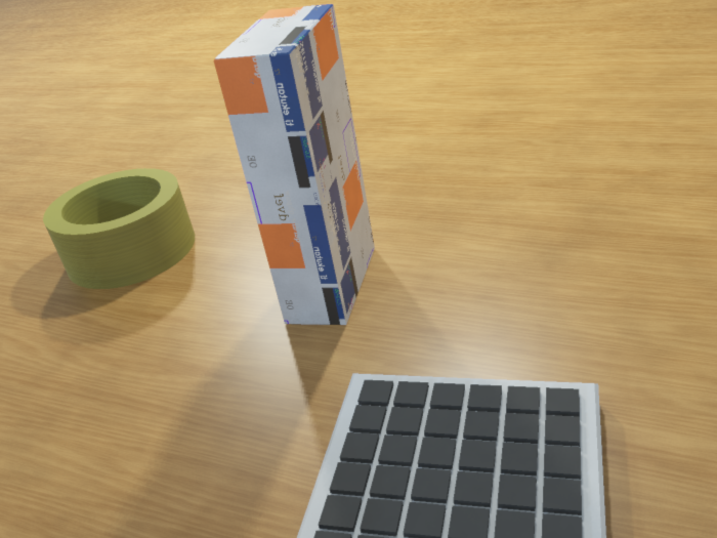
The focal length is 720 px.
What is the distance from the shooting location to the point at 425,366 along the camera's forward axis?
41.4 centimetres

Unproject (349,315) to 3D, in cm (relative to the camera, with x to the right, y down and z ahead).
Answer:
(-0.6, 3.0, 46.4)

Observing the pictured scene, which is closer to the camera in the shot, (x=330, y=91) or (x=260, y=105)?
(x=260, y=105)

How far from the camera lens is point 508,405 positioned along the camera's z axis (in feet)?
1.17

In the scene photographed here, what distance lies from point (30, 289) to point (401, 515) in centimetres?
37.5

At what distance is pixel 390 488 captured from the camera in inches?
12.78

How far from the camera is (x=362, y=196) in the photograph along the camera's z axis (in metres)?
0.49

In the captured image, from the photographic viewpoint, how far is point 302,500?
34.8 cm

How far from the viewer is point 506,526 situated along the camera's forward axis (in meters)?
0.30

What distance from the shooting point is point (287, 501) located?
0.35m

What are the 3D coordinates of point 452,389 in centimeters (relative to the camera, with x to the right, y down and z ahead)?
(4.8, 6.2, 37.0)

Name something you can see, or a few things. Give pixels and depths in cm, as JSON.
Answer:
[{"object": "box", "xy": [300, 159], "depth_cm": 39.5}]

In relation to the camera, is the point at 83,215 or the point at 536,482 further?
the point at 83,215

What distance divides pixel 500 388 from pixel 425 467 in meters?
0.06

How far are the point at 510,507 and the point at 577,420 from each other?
59mm

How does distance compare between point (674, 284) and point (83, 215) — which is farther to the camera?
point (83, 215)

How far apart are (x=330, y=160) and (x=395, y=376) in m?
0.13

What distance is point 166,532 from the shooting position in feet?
1.13
